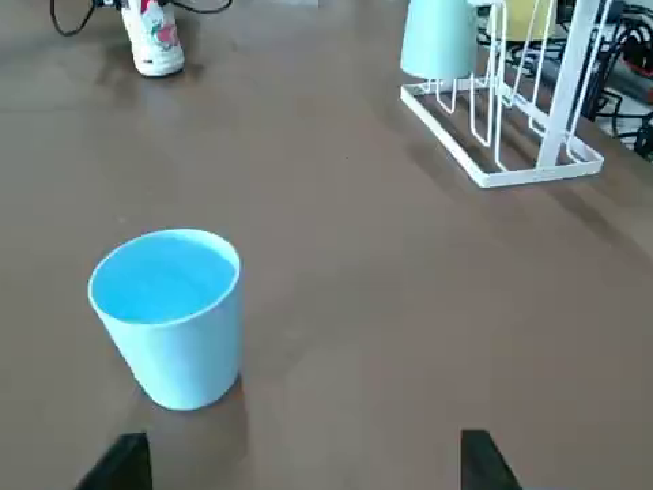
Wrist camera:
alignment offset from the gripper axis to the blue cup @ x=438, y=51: right 4.0 inches and up 7.9 inches
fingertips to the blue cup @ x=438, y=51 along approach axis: 14.4 inches
